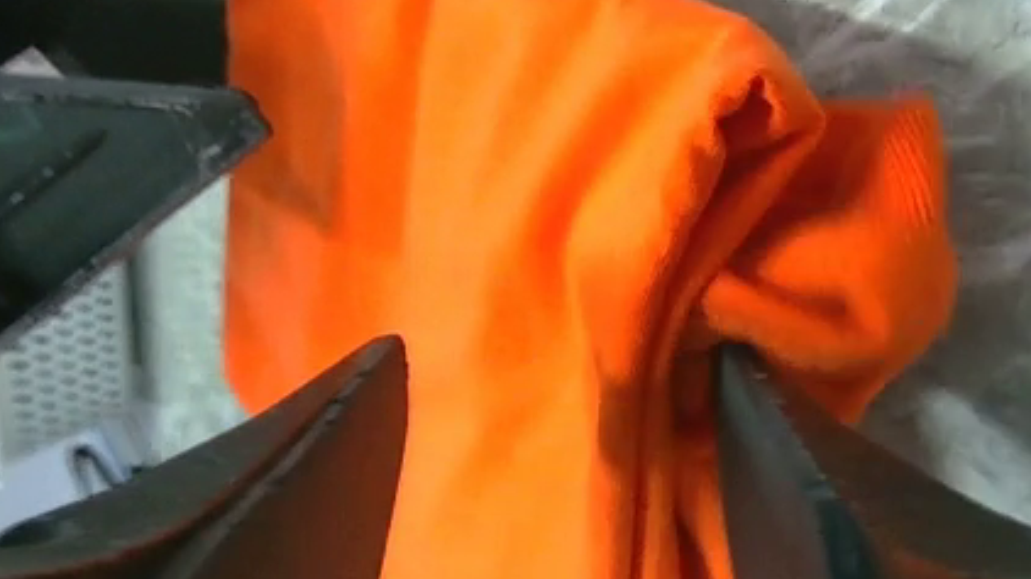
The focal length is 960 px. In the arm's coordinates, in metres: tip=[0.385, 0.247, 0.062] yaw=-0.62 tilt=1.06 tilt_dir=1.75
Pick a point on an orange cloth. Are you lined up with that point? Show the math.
Orange cloth: at (548, 167)
Spot straight below the gripper: (584, 353)
Gap right in the picture ≈ -0.016 m
Gap up in the picture ≈ 0.028 m
Picture right, in the arm's axes = (cos(yaw), sin(yaw)) = (cos(-0.62), sin(-0.62)) = (0.814, -0.581)
Picture up, in the arm's axes = (-sin(yaw), cos(yaw)) = (0.581, 0.814)
Move = gap right × picture right + gap up × picture up = -0.016 × (0.814, -0.581) + 0.028 × (0.581, 0.814) = (0.003, 0.032) m
New position = tip + move = (0.385, 0.247) + (0.003, 0.032) = (0.388, 0.279) m
Distance to move = √(0.003² + 0.032²) = 0.032 m
Lined up (within 0.02 m)? 0.032 ≥ 0.02, so no
